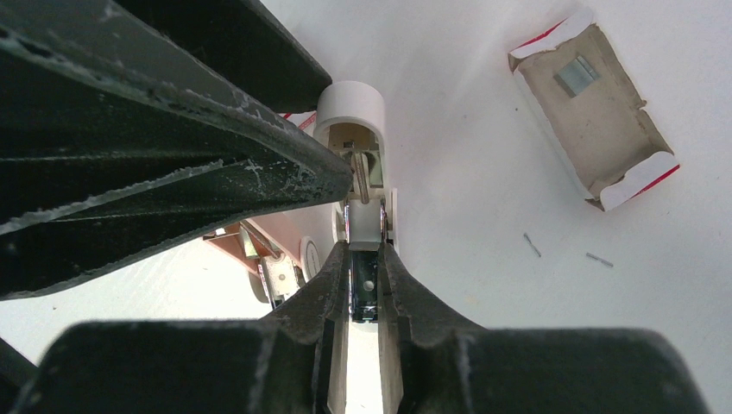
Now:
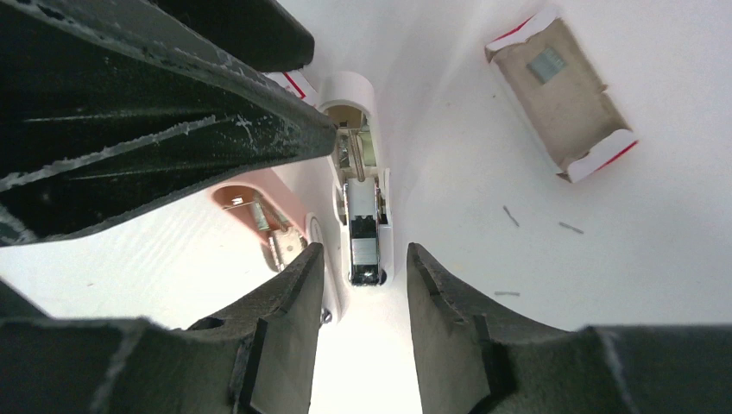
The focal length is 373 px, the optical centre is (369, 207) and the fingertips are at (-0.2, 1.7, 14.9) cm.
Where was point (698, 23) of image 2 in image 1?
out of view
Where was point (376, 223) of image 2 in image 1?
[381, 250]
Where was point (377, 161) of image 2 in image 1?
[384, 181]
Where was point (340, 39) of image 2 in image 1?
[344, 39]
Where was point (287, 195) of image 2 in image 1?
[279, 220]
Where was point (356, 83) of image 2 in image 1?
[364, 96]
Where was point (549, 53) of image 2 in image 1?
[580, 62]
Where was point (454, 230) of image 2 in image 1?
[468, 259]
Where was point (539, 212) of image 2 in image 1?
[564, 241]
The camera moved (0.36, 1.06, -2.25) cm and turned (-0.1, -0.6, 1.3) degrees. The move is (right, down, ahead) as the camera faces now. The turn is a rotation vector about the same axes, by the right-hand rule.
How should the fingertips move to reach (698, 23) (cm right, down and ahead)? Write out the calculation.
Same point in image 1: out of view, so can't triangulate
Depth by eye: about 18.0 cm
Right of the camera: about 16.1 cm
Down from the camera: about -9.0 cm
Offset = (right, down, depth) - fingertips = (16.1, -9.0, 18.0) - (-0.2, 1.7, 14.9) = (16.3, -10.7, 3.1) cm
Between the fingers? no
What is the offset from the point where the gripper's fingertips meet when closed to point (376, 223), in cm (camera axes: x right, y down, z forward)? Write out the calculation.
Same point in image 1: (381, 250)
Lens distortion: small
Without the rotation = (381, 250) rotated by (0.1, 0.6, -1.3) degrees = (386, 249)
Disparity in y = 249 - 223 = 26 px
Pixels from centre = 249 - 207 = 42 px
Depth = (focal length * move down - pixels from centre * move ahead) / disparity = (373 * 1.06 - 42 * (-2.25)) / 26 = (395.38 - (-94.5)) / 26 = 489.88 / 26 = 18.8 cm
Right of the camera = (x - centre x) * depth / focal length = (376 - 369) * 18.8 / 373 = 0.4 cm
Down from the camera = (y - centre y) * depth / focal length = (223 - 207) * 18.8 / 373 = 0.8 cm
Offset = (right, down, depth) - fingertips = (0.4, 0.8, 18.8) - (-0.2, 1.7, 14.9) = (0.6, -0.9, 3.9) cm
Between the fingers? no
